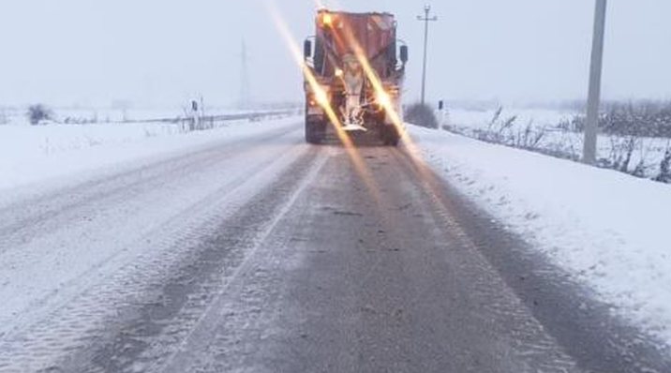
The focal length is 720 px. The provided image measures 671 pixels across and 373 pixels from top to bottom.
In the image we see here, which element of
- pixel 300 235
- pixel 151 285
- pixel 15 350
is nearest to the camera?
pixel 15 350

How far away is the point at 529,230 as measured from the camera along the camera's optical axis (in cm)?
796

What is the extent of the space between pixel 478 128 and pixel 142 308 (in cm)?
3358

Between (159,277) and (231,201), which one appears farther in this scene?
(231,201)

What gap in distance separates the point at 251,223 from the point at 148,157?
9.04m

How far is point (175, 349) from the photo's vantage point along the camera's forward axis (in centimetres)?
410

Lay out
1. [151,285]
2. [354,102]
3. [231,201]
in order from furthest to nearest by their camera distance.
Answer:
[354,102] → [231,201] → [151,285]

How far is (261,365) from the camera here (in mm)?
3896

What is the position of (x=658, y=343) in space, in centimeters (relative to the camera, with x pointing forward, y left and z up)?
(438, -196, -96)

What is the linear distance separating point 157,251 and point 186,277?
3.31 feet

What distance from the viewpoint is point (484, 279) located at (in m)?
5.84

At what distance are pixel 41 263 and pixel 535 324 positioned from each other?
4005 millimetres

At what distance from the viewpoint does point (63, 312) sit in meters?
4.71

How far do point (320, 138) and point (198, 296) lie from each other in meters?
16.7

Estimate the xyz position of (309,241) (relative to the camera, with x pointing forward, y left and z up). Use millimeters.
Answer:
(7245, 260, -553)

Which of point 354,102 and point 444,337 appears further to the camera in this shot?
point 354,102

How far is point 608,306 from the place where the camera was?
16.8 ft

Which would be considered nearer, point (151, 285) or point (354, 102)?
point (151, 285)

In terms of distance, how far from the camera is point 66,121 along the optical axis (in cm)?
4670

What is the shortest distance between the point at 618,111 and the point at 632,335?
27926 mm

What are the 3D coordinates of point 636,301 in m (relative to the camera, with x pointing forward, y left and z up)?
(5.16, -2.16, -0.82)

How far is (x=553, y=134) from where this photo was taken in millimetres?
33391

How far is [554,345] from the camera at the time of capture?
4339 mm
